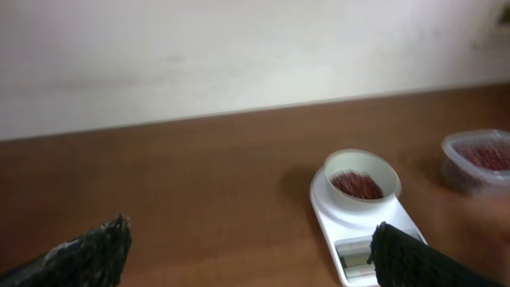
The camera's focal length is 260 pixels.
### how far forward along the gripper's axis is the scale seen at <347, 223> relative to the finger tips
Report lengths in millimeters. Roughly is fine. Spell it out.
two hundred fifty-three millimetres

### The bowl seen at <347, 160>: still ahead of the fingertips after they advance 450 millimetres in the direction they face? (Y/N)
N

### Whether the bowl seen at <347, 160> is to the gripper's right. (Y/N)
Y

### How far left or right of the fingertips is the scale? Report lengths in millimeters. Roughly is fine. Spell it out.
right: one hundred fifty-two millimetres

